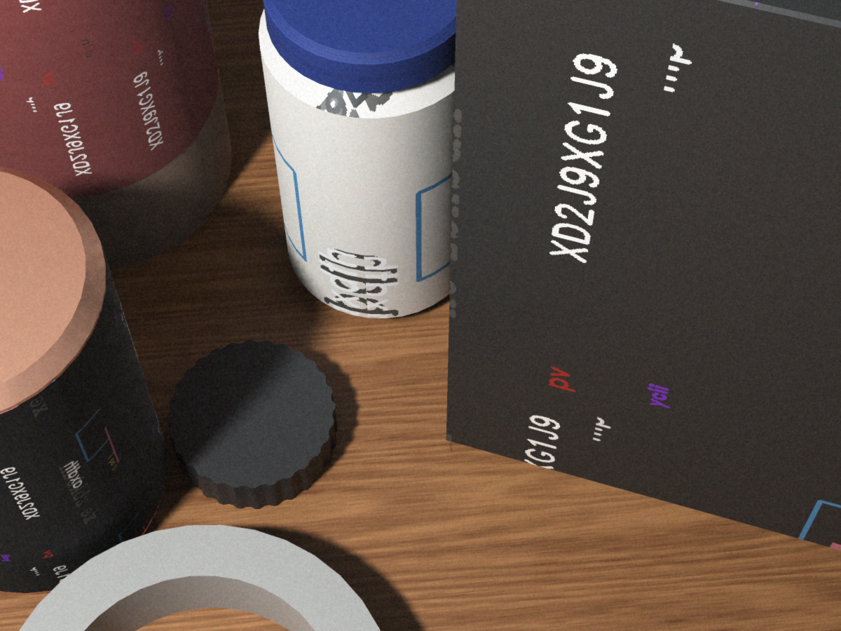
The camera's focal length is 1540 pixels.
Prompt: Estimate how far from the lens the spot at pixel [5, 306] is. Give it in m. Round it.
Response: 0.36 m

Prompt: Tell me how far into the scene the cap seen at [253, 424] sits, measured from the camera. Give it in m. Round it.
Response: 0.45 m

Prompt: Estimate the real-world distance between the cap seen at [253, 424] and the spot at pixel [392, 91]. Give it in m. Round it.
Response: 0.11 m

